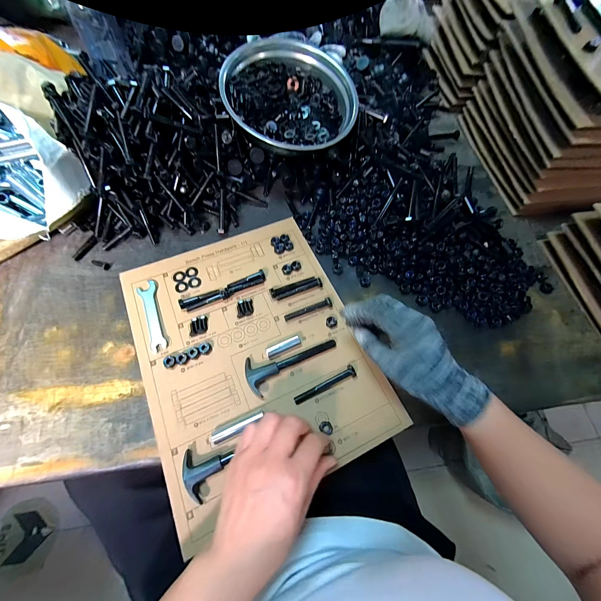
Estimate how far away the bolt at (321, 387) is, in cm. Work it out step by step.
Edges: (294, 400), (355, 369)
True size ≈ 9.2 cm
Apparent size = sqrt((355 - 294)^2 + (400 - 369)^2) = 68 px
Focal length ≈ 270 px
Depth = focal length * true size / apparent size = 270 * 9.2 / 68 = 36.5 cm
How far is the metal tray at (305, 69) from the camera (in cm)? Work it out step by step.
Edges: (220, 95), (357, 95)
True size ≈ 23.0 cm
Apparent size = 357 - 220 = 137 px
Depth = focal length * true size / apparent size = 270 * 23.0 / 137 = 45.3 cm
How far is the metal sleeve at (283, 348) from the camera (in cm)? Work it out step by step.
Edges: (266, 355), (300, 339)
True size ≈ 5.4 cm
Apparent size = sqrt((300 - 266)^2 + (355 - 339)^2) = 38 px
Depth = focal length * true size / apparent size = 270 * 5.4 / 38 = 38.4 cm
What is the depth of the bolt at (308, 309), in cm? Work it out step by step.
Edges: (284, 317), (331, 301)
True size ≈ 7.6 cm
Apparent size = sqrt((331 - 284)^2 + (317 - 301)^2) = 50 px
Depth = focal length * true size / apparent size = 270 * 7.6 / 50 = 41.0 cm
